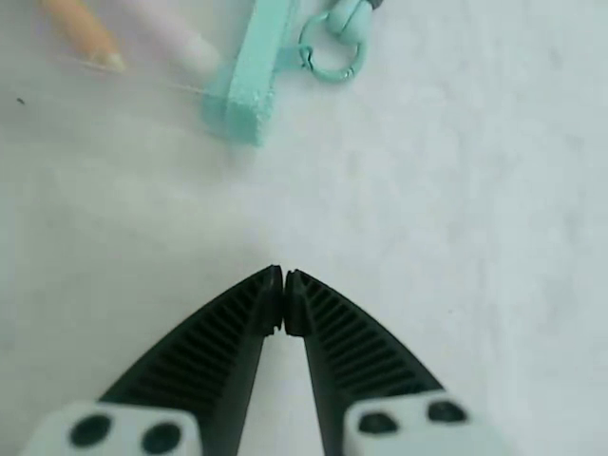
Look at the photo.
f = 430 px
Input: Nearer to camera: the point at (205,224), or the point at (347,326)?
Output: The point at (347,326)
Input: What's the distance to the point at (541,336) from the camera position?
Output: ~17.6cm
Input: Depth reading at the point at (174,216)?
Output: ~16.7cm
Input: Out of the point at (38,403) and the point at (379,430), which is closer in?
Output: The point at (379,430)
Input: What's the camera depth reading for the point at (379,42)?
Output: ~18.5cm
